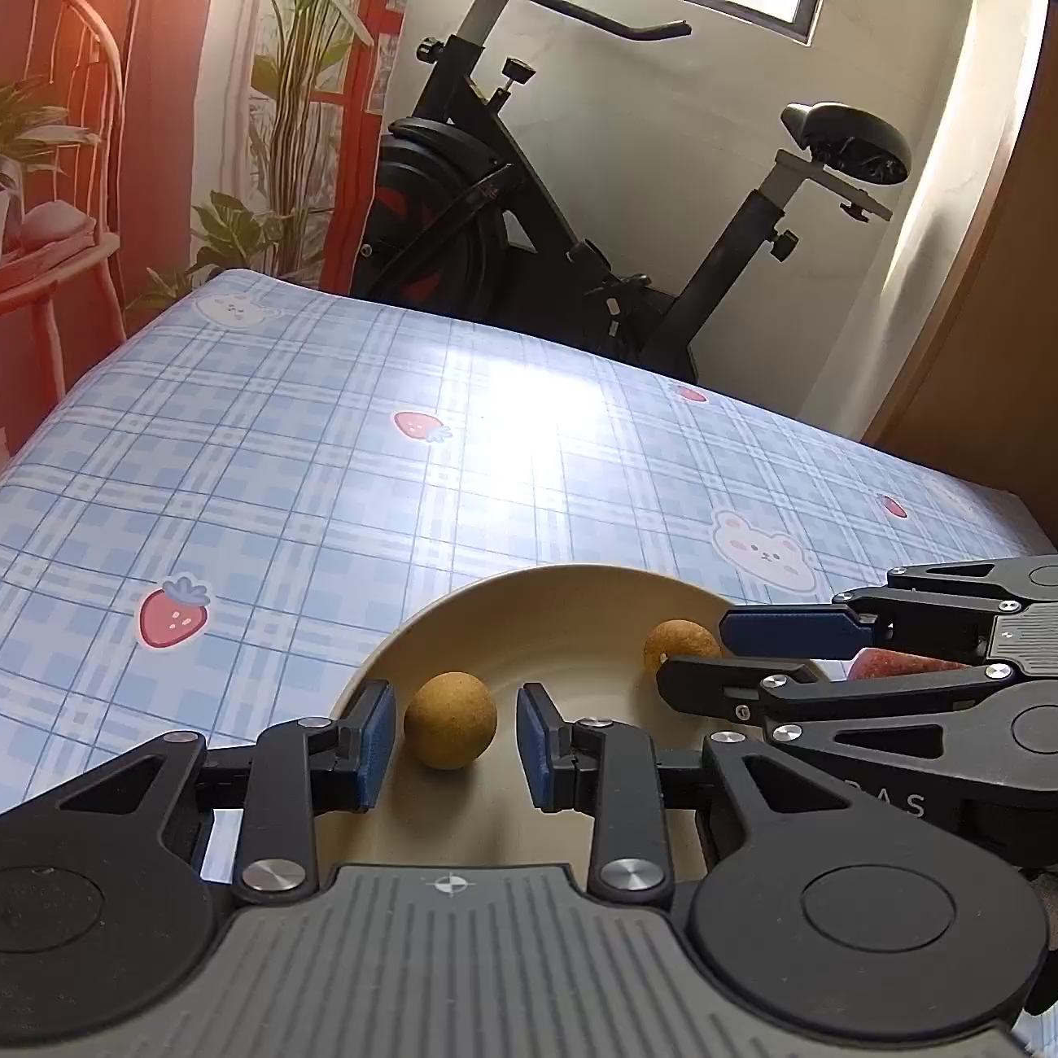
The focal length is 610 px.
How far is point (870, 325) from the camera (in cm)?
79.7
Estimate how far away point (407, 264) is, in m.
1.06
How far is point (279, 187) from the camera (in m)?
0.75
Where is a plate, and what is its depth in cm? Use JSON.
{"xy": [570, 630], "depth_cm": 20.4}
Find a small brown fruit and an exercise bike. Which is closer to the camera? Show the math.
Small brown fruit: at (448, 725), depth ≈ 15.7 cm
Exercise bike: at (439, 251), depth ≈ 103.2 cm
Comparison: 15.7 < 103.2
Answer: small brown fruit
